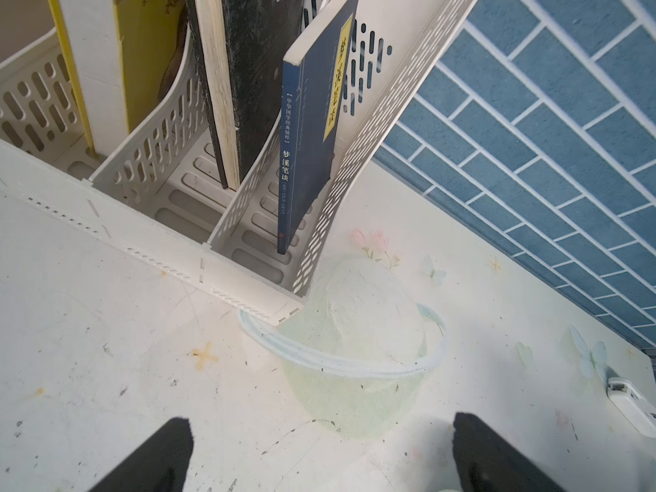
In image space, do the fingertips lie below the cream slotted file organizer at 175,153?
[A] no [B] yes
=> B
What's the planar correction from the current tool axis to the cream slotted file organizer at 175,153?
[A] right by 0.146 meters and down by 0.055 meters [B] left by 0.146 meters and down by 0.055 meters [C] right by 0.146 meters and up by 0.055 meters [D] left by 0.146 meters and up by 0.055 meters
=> D
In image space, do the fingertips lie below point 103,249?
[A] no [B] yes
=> B
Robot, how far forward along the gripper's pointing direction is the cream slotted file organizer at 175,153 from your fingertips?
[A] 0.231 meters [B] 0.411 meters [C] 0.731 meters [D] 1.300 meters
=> A
